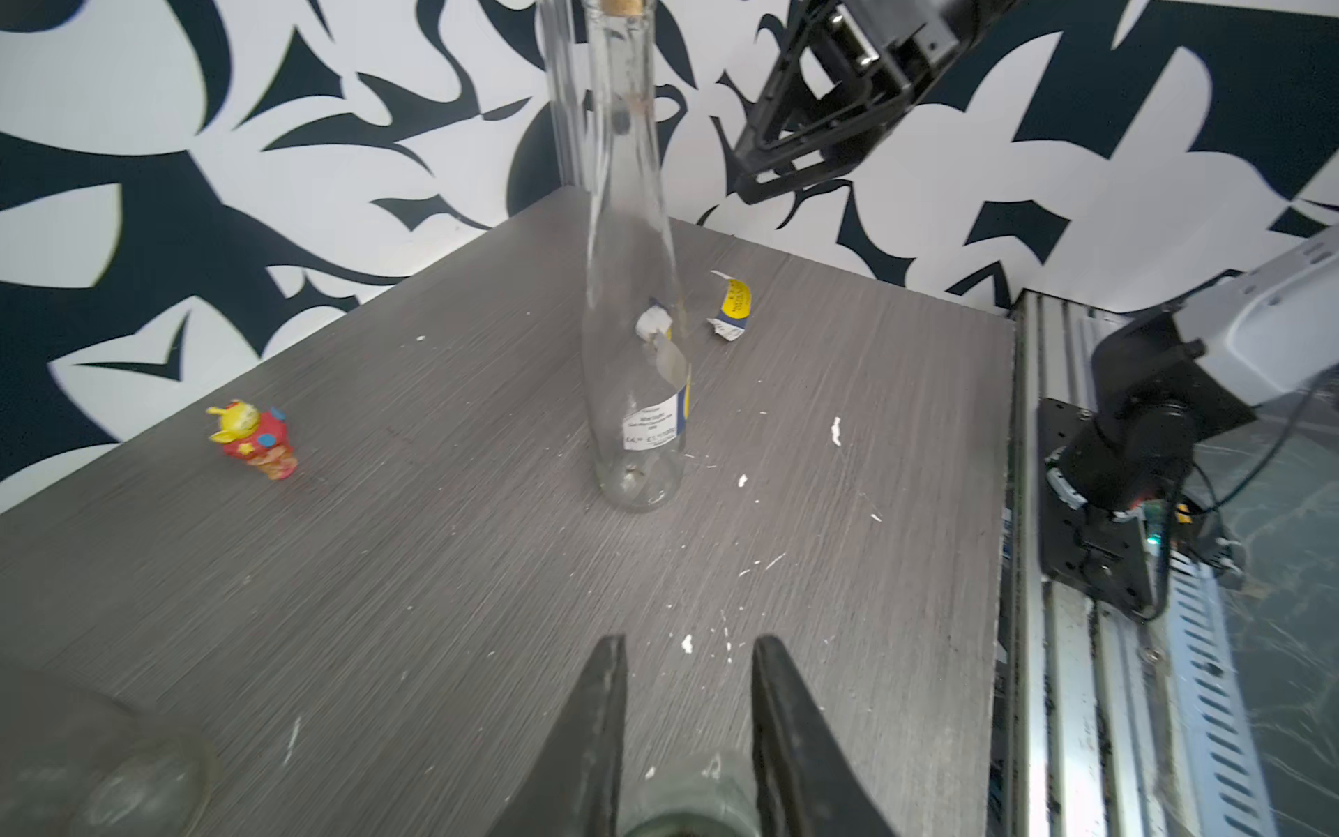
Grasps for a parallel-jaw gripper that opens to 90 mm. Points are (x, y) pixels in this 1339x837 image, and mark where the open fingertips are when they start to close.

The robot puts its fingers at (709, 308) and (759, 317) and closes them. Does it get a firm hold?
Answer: Yes

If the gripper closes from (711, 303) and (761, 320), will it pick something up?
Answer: Yes

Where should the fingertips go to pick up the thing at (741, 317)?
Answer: [[713, 308], [755, 322]]

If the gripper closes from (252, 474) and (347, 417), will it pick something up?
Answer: No

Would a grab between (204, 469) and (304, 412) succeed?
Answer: Yes

